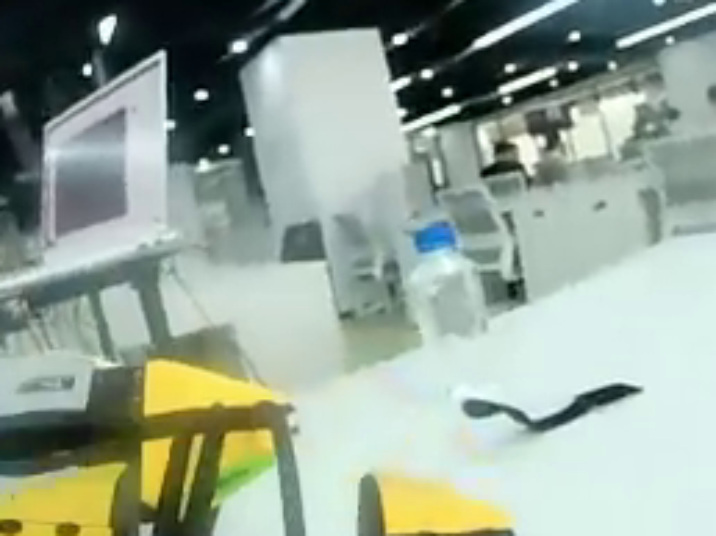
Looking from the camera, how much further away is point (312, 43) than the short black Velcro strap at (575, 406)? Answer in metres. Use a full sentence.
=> The front-to-back separation from the short black Velcro strap at (575, 406) back to point (312, 43) is 4.35 m.
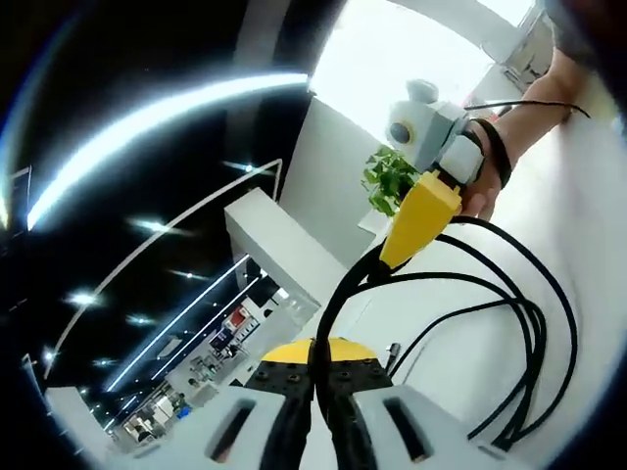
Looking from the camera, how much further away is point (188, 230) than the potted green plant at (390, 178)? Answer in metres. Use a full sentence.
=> The front-to-back separation from the potted green plant at (390, 178) back to point (188, 230) is 2.06 m.
